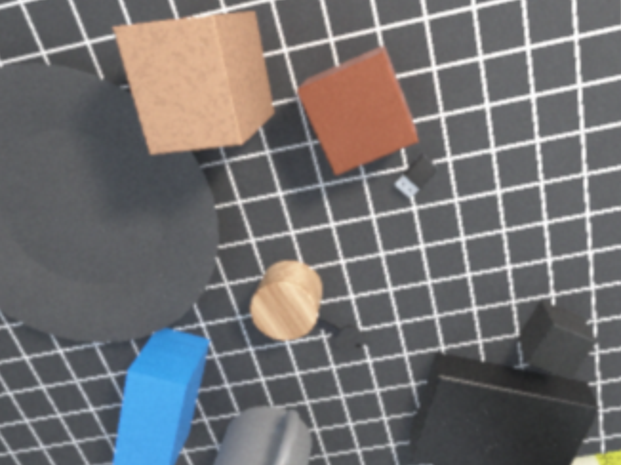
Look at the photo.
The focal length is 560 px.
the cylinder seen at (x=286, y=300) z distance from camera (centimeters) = 39
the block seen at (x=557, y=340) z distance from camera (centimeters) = 38
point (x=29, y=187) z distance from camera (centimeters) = 42
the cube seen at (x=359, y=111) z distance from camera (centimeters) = 32
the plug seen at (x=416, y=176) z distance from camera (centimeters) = 37
